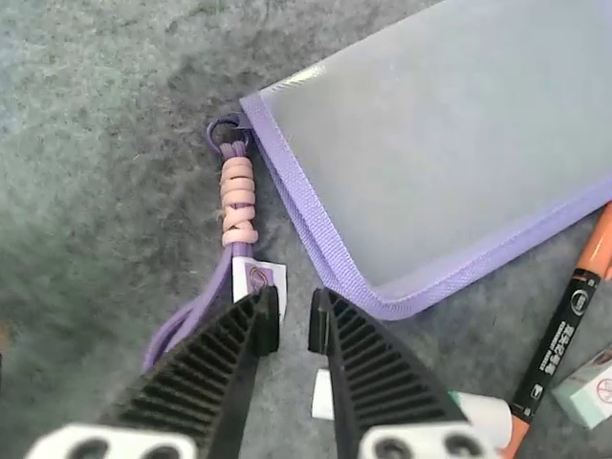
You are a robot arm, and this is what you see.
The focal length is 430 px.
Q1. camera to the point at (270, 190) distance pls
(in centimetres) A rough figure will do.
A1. Estimated at 21 cm.

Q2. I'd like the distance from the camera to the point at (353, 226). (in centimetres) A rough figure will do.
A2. Approximately 21 cm.

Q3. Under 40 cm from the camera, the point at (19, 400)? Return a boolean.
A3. true

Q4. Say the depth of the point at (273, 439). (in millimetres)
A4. Somewhere near 186 mm.

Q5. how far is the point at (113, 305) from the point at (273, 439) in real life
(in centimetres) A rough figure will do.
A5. Roughly 9 cm.

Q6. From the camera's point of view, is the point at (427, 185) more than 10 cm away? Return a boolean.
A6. true

